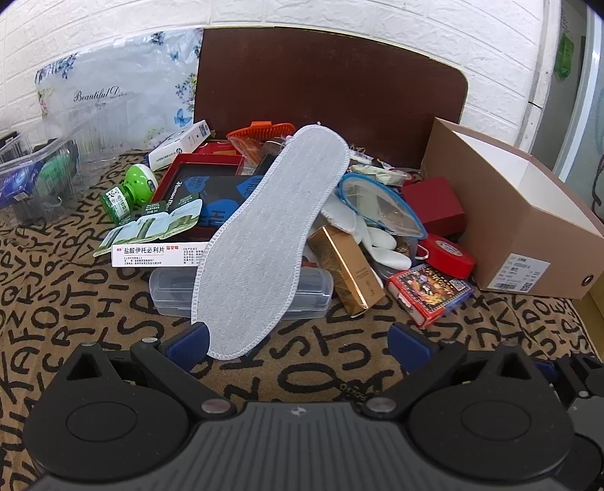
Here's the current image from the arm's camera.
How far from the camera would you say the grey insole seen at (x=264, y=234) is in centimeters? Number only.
21.1
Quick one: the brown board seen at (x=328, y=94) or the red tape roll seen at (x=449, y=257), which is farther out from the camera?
brown board
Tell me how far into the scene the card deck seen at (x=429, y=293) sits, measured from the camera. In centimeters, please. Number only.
25.2
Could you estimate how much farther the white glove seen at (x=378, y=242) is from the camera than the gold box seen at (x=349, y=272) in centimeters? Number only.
6.1
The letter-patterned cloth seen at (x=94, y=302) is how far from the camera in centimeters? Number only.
21.1
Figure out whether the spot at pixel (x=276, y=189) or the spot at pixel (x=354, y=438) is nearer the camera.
spot at pixel (x=354, y=438)
